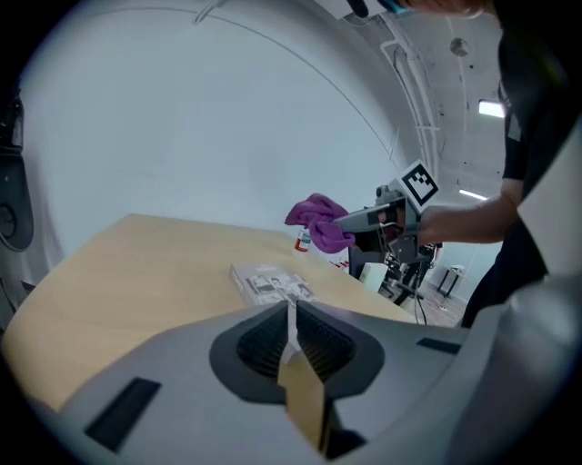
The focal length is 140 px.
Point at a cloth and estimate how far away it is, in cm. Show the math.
Pixel: (314, 213)
Edge pixels: (298, 203), (352, 244)
Span in pixels = sqrt((352 - 298)^2 + (244 - 203)^2) = 68 px
Physical span: about 10.7 cm
Depth = focal length * physical span / span in pixels = 140 * 10.7 / 68 = 22.0 cm
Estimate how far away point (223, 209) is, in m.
0.797
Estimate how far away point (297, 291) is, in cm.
31.9
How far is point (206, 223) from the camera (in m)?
0.731
